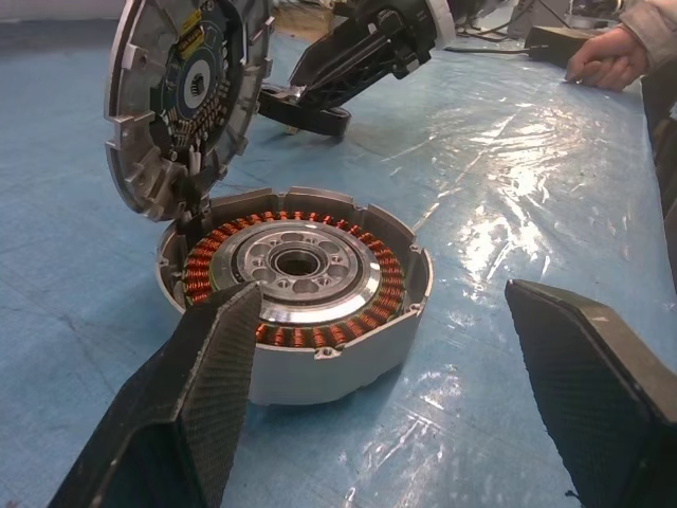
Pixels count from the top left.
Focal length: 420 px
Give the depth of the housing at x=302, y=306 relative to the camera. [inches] around 5 in
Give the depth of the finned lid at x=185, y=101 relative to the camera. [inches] around 5 in
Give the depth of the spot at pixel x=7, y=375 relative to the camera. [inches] around 5 in
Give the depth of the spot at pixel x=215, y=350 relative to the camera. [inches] around 3 in
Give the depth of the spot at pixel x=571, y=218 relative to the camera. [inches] around 10 in
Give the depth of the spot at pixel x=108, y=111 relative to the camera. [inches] around 4 in
